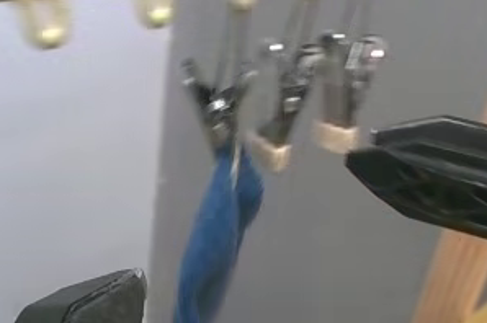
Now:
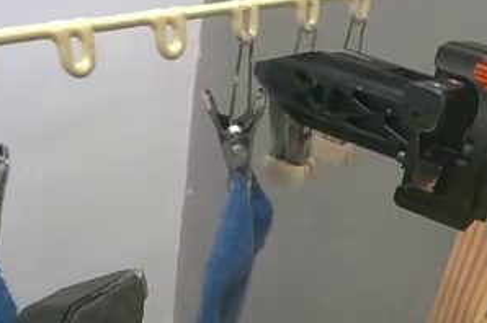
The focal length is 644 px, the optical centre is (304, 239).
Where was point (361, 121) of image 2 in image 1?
moved
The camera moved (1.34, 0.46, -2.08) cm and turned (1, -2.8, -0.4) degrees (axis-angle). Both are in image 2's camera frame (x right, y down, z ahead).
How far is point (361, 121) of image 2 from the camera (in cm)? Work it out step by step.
Same point in image 1: it moved, so can't triangulate
Estimated depth ≈ 21.8 cm
